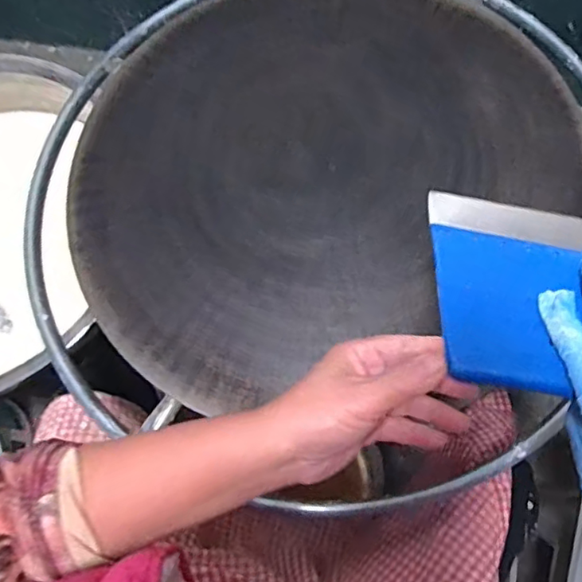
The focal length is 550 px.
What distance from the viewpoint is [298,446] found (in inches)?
12.58

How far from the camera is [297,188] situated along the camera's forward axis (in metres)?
0.611

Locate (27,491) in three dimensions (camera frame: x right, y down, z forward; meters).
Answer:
(-0.141, 0.110, 0.333)

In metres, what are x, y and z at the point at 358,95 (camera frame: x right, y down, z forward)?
(0.085, -0.231, 0.644)

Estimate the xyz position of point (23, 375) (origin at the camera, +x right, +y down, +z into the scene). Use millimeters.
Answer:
(-343, 110, 795)

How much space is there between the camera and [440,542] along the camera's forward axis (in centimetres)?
53.6

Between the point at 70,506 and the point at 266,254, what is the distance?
1.050 feet

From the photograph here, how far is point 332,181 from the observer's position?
613 mm

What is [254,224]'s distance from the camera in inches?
23.68

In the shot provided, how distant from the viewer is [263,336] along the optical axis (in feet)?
1.884

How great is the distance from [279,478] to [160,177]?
1.315 feet

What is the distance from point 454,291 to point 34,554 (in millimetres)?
287

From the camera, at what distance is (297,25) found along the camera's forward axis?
67.8 cm

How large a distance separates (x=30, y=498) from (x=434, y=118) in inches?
20.74

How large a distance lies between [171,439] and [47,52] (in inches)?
56.56

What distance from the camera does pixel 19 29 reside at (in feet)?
4.749

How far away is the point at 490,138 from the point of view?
1.967ft

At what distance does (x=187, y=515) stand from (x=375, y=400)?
12.8 cm
